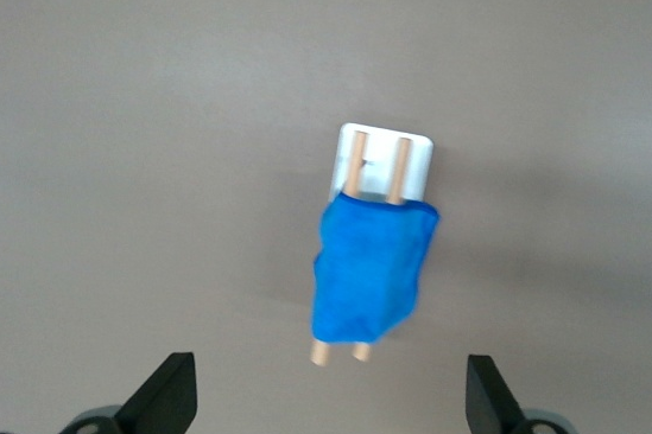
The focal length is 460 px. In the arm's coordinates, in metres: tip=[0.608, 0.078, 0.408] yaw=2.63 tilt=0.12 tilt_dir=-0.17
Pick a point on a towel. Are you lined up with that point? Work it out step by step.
Towel: at (375, 242)
Going straight down, the gripper lands at: (383, 234)
Offset right in the image: about -0.007 m
Offset up in the image: about -0.008 m
Image right, in the arm's axes = (cos(yaw), sin(yaw)) = (cos(2.63), sin(2.63)) = (-0.872, 0.490)
Image up, in the arm's axes = (-sin(yaw), cos(yaw)) = (-0.490, -0.872)
Move = offset right * image right + offset up * image up = -0.007 * (-0.872, 0.490) + (-0.008) * (-0.490, -0.872) = (0.010, 0.004) m
Goal = tip + move = (0.608, 0.078) + (0.010, 0.004) = (0.618, 0.082) m
Length of the move = sqrt(0.010^2 + 0.004^2) = 0.011 m
Lined up (within 0.02 m)? 0.011 < 0.02, so yes
